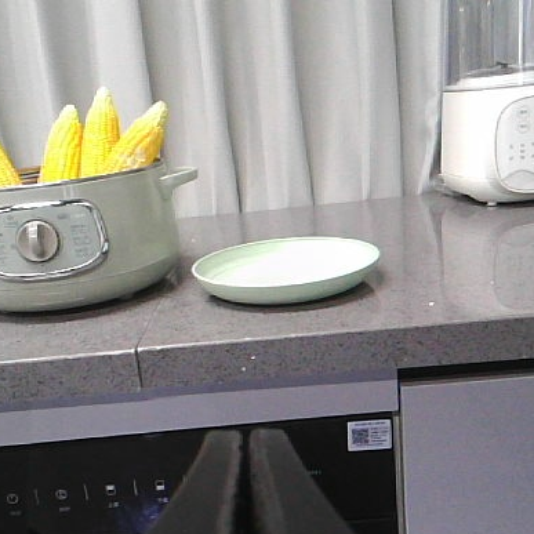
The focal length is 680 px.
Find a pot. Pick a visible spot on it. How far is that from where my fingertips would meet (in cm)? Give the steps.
Where the fingertips would meet: pixel (246, 481), depth ≈ 12.0 cm
Pot: pixel (91, 240), depth ≈ 66.7 cm
Forward = object depth - fingertip depth = 66.7 - 12.0 = 54.7 cm
Right of the fingertips ≈ -15.0 cm
Down from the fingertips ≈ -9.9 cm
Total distance = √(forward² + right² + down²) = √(54.7² + (-15.0)² + (-9.9)²) = 57.6 cm
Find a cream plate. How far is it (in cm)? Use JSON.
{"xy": [291, 269], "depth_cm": 76.3}
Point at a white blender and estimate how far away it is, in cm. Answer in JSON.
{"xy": [520, 120], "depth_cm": 94.2}
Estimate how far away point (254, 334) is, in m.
0.599
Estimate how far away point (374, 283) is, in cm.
70.7
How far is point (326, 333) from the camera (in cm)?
58.5
